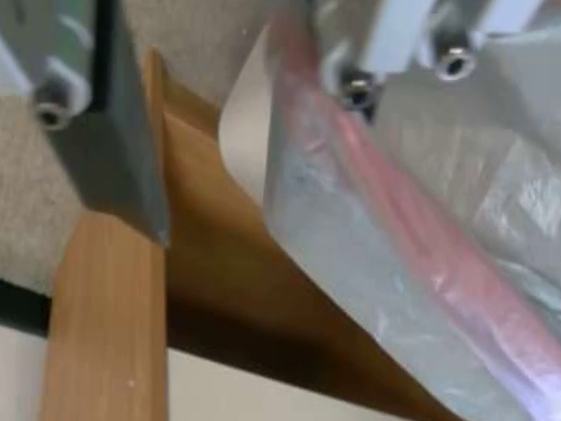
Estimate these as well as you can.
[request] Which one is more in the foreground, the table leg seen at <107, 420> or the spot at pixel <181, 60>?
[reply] the table leg seen at <107, 420>
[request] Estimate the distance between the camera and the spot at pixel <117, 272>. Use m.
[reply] 0.491 m
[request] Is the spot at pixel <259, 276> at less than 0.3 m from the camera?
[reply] nope
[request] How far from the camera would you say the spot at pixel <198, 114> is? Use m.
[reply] 0.570 m
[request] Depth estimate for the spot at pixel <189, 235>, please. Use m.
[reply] 0.625 m
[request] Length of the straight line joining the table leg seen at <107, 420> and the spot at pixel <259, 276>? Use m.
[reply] 0.303 m
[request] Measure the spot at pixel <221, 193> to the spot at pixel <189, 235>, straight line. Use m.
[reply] 0.067 m
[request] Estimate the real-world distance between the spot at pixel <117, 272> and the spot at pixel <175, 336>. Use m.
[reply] 0.259 m
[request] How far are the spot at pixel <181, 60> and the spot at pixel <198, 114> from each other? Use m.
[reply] 0.048 m
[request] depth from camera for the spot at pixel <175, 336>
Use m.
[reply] 0.732 m
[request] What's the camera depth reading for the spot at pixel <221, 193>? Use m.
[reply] 0.593 m
